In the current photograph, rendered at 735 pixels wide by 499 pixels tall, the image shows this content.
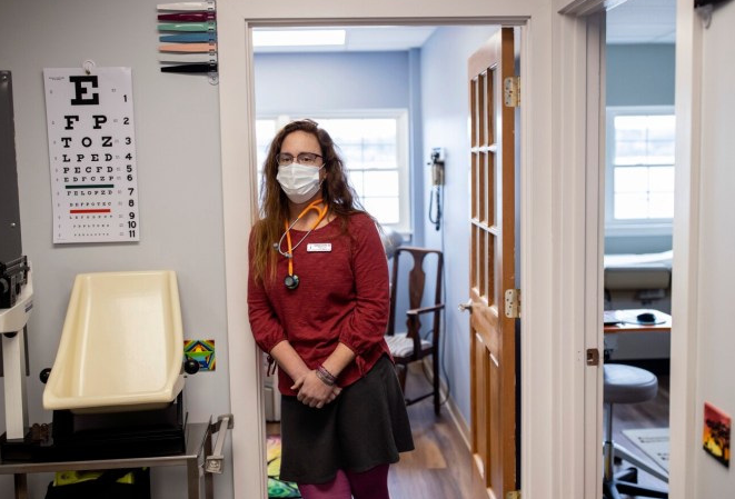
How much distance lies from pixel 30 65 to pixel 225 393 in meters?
1.18

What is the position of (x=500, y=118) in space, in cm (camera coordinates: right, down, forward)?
(45, -44, 245)

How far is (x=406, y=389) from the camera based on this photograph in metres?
5.03

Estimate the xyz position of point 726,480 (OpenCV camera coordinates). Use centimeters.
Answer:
(71, 46, 144)

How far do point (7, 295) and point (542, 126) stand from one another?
167 centimetres

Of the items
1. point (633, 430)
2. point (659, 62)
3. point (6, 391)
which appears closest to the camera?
point (6, 391)

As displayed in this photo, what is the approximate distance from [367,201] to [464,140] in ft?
7.65

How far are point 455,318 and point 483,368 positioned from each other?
1510 mm

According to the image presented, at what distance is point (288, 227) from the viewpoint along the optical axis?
2.18m

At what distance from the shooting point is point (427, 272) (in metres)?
5.39

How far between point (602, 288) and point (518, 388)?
606 mm

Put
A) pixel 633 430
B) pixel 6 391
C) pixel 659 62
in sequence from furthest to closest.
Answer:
1. pixel 659 62
2. pixel 633 430
3. pixel 6 391

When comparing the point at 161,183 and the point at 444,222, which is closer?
the point at 161,183

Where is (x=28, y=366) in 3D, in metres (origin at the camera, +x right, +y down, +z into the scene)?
(-1.07, 0.37, 2.32)

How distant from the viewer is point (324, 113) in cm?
606

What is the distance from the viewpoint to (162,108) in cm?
229

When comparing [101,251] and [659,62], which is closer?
[101,251]

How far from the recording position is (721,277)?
4.75 feet

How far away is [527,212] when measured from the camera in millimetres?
2369

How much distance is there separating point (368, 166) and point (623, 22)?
7.75ft

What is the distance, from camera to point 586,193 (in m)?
2.32

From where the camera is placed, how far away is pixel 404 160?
6.20m

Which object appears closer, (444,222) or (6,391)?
(6,391)
